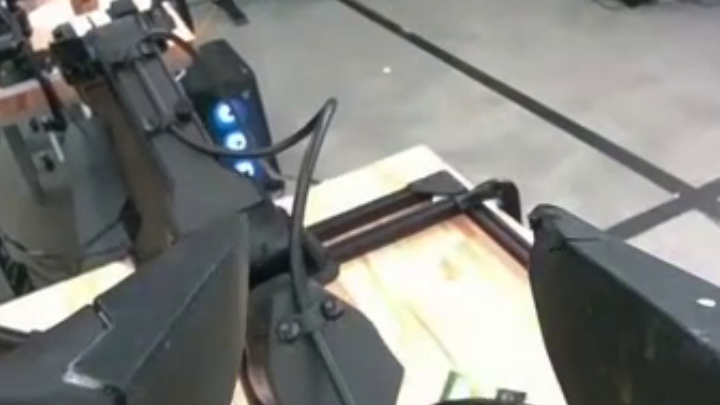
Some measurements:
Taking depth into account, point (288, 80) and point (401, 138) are 91 centimetres apart.
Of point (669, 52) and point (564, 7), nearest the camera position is point (669, 52).
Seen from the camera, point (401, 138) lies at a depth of 280 centimetres.
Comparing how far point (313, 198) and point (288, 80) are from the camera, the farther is point (288, 80).
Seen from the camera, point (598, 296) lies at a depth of 9 centimetres.
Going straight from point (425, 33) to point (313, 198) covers 282 centimetres.
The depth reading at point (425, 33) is 364 centimetres.
